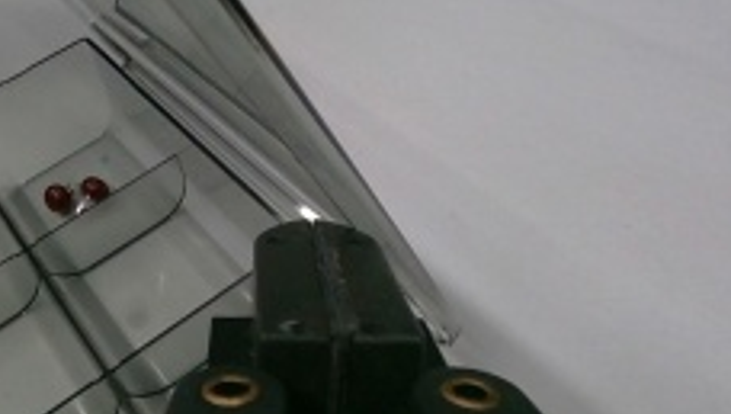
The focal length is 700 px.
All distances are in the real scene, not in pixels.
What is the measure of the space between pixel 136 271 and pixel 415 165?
10.7 centimetres

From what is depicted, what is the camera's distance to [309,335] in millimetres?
72

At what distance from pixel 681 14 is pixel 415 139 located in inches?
4.93

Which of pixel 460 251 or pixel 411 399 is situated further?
pixel 460 251

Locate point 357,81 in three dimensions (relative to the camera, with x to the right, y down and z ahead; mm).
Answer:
(-5, -51, 293)

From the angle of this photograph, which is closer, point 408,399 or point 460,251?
point 408,399

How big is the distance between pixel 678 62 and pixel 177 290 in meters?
0.21

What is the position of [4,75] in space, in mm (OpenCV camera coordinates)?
(-175, -64, 315)

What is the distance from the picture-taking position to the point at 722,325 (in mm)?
214

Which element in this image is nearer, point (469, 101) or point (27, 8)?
point (469, 101)

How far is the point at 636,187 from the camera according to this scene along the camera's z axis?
0.25m

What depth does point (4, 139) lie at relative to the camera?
0.24 metres

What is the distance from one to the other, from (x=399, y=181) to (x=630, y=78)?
3.90 inches

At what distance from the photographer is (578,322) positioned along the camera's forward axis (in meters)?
0.21

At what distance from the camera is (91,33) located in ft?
1.08

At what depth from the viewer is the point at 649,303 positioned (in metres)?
0.22

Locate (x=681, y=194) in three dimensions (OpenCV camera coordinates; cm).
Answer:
(9.9, -0.4, 24.6)

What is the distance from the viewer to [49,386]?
203 mm

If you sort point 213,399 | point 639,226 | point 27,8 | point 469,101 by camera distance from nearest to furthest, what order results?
1. point 213,399
2. point 639,226
3. point 469,101
4. point 27,8

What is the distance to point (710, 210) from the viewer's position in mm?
241

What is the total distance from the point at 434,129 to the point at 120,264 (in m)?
0.13

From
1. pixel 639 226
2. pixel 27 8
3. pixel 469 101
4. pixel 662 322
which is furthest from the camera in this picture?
pixel 27 8

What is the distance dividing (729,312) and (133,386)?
0.566ft
